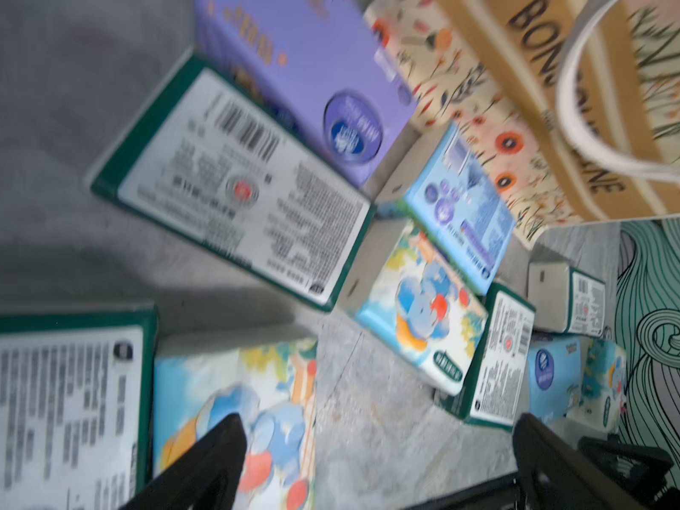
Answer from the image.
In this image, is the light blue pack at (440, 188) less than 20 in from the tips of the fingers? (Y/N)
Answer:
Y
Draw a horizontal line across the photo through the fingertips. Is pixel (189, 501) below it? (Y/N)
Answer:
Y
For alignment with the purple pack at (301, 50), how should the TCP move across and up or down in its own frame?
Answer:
left: 2.0 in, up: 4.7 in
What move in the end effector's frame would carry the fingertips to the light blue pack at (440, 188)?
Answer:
right: 2.2 in, up: 1.0 in, forward: 7.8 in
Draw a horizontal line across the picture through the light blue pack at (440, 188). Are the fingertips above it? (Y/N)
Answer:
N
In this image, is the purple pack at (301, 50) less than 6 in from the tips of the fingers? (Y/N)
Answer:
N
